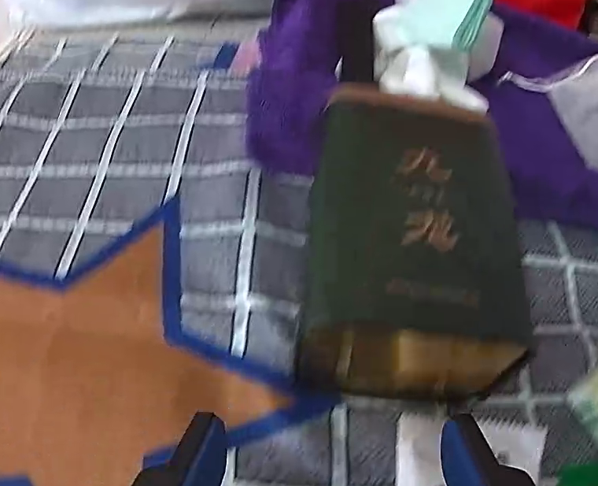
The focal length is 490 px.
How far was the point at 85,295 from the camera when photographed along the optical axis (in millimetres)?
201

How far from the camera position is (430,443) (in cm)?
17.5

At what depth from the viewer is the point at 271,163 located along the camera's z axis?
24.7cm

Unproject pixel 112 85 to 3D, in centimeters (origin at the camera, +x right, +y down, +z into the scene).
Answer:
(-12.2, -10.5, 29.0)

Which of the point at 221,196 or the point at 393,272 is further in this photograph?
the point at 221,196

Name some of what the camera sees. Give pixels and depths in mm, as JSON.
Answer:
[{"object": "purple towel", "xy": [294, 92], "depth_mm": 219}, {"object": "grey checked cover", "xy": [27, 163], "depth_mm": 248}, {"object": "dark green box", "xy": [412, 242], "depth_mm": 157}]

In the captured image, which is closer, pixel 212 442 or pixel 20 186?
pixel 212 442

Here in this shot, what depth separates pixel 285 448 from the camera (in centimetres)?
17.2

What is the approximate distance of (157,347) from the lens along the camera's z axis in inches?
7.51

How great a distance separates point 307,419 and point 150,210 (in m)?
0.13

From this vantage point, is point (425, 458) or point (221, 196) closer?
point (425, 458)

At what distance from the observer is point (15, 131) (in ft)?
0.85

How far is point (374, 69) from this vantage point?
28.0 cm

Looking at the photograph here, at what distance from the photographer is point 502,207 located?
0.17 m

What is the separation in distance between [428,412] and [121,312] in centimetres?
13.6

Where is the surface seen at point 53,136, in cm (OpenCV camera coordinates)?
(-14.7, -6.7, 26.1)

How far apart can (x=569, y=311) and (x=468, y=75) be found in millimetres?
180

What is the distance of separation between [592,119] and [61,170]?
1.130 ft
